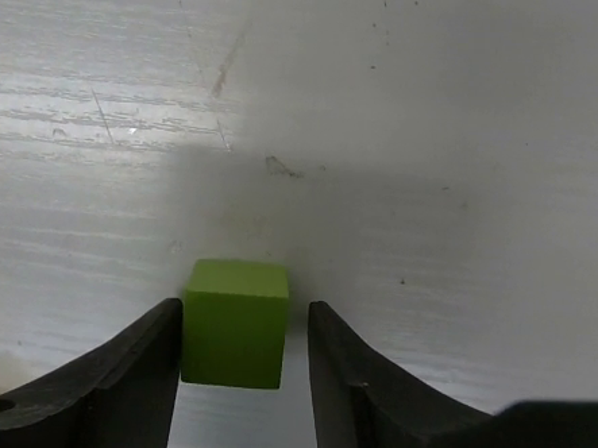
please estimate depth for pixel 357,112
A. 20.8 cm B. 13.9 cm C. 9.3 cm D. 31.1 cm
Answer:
B.
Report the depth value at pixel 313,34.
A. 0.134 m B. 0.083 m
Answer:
A.
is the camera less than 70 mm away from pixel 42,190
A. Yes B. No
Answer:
B.
